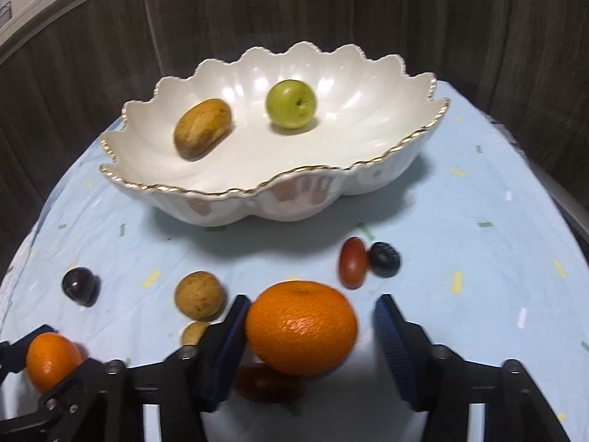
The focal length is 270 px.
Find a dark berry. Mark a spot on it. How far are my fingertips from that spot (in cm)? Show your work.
Where the fingertips would meet: at (315, 303), depth ≈ 12.9 cm
Dark berry: at (384, 259), depth ≈ 14.1 cm
Ahead = object depth - fingertip depth = 14.1 - 12.9 = 1.2 cm
Right of the fingertips ≈ 3.7 cm
Down from the fingertips ≈ -2.1 cm
Distance = √(ahead² + right² + down²) = √(1.2² + 3.7² + (-2.1)²) = 4.4 cm
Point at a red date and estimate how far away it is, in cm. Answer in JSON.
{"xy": [354, 262], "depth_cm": 14.1}
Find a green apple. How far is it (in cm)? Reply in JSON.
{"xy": [291, 104], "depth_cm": 21.6}
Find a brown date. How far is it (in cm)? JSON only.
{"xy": [266, 382], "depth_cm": 10.0}
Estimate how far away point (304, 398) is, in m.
0.106
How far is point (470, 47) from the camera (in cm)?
29.5
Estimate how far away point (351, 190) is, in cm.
14.1
